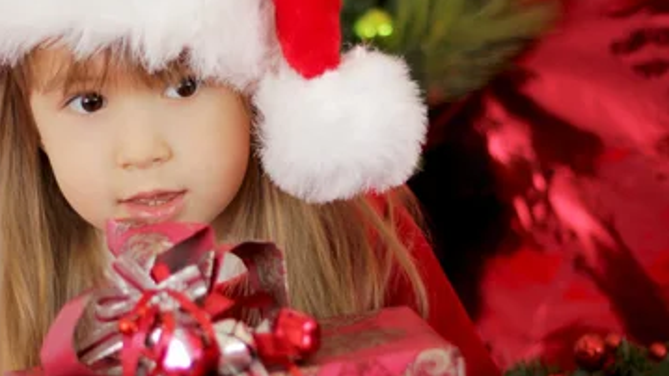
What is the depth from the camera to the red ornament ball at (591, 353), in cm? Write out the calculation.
Opposite edges: (592, 333), (592, 369)
Physical span parallel to the image plane ≈ 3.9 cm
Apparent span = 369 − 333 = 36 px
Focal length ≈ 1230 px
Distance from the camera = focal length × physical span / apparent span = 1230 × 3.9 / 36 = 133.2 cm
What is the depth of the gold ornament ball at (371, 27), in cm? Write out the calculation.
Opposite edges: (353, 25), (393, 25)
Physical span parallel to the image plane ≈ 4.5 cm
Apparent span = 393 − 353 = 40 px
Distance from the camera = focal length × physical span / apparent span = 1230 × 4.5 / 40 = 138.4 cm
